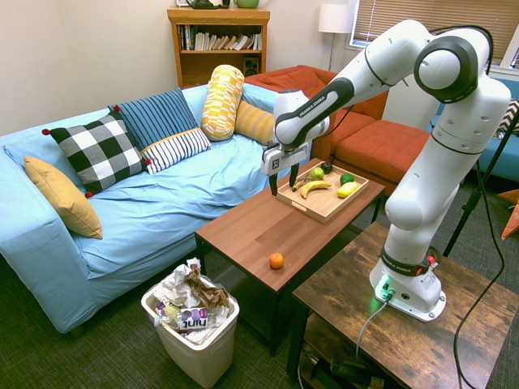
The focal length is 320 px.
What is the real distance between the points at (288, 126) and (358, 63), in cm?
22.6
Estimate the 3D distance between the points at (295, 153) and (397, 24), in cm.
49.4
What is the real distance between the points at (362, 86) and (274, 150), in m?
0.353
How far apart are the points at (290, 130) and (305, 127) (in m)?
0.041
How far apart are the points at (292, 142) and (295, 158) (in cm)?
22.3
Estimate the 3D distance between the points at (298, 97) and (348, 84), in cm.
21.6
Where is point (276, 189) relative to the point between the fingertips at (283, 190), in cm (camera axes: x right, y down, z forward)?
-2.9, -0.2, -5.1
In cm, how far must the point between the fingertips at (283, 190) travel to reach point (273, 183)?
7.4
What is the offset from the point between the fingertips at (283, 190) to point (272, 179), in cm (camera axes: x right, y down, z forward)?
-4.3, -3.5, -6.6
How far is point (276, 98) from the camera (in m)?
0.963
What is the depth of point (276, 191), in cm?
110.5
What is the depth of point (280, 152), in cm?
102.7
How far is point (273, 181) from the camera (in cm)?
108.5
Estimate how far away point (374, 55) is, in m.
0.710
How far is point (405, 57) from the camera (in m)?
0.681
